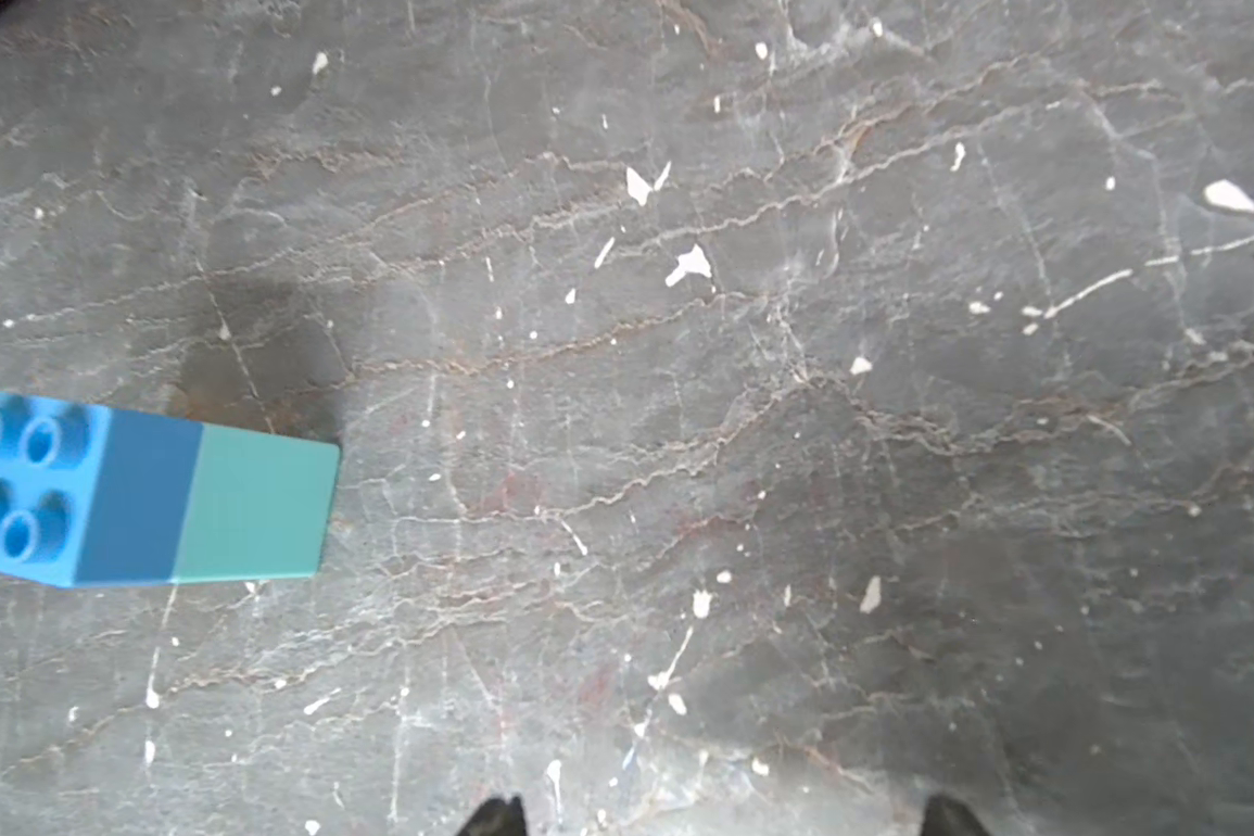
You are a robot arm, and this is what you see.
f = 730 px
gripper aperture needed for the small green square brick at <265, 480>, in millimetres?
32 millimeters
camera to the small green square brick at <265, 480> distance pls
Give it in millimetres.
169 millimeters
